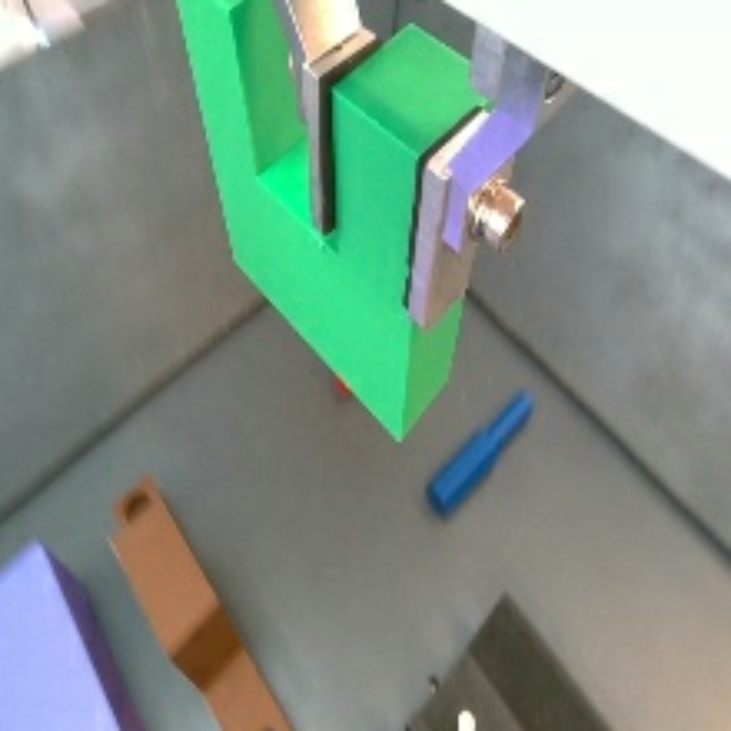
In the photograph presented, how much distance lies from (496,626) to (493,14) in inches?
11.94

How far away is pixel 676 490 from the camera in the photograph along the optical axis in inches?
15.14

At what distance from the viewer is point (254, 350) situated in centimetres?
44.8

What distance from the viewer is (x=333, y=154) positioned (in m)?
0.142

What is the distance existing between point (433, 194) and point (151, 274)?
13.88 inches

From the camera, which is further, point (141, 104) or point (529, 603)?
point (141, 104)

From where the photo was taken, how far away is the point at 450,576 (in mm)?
366

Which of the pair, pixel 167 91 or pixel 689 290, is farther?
pixel 167 91

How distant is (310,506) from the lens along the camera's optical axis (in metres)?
0.387

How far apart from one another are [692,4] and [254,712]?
0.318 metres

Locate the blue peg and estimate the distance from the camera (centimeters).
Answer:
(486,450), 38.5 centimeters

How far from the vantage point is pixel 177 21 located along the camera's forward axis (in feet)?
1.326

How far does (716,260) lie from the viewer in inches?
13.78

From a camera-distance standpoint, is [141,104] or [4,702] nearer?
[4,702]

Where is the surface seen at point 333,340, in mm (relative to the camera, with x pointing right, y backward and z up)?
(-12, -199, 7)

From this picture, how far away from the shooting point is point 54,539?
37.4 cm

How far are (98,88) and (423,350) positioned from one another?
1.116ft

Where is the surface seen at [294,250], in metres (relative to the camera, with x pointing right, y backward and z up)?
(-0.026, -0.187, 0.031)
